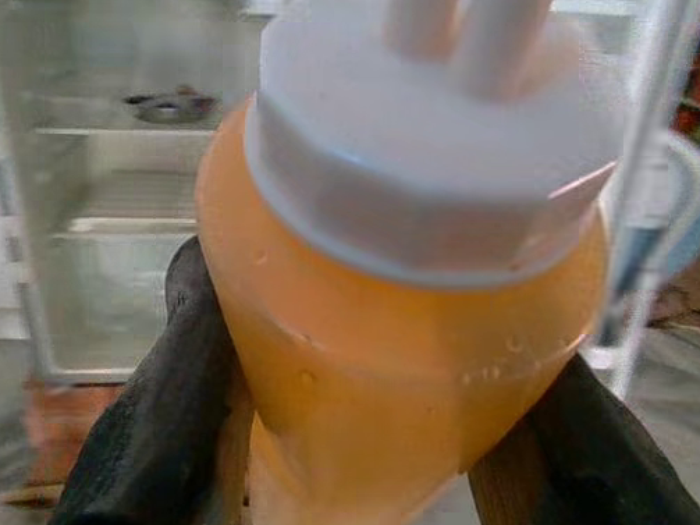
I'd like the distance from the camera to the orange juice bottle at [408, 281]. Roughly 60 mm.
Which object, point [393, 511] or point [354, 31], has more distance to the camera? Point [393, 511].
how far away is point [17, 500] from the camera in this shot Roughly 901 mm.
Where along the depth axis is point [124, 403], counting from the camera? Roughly 58 mm.
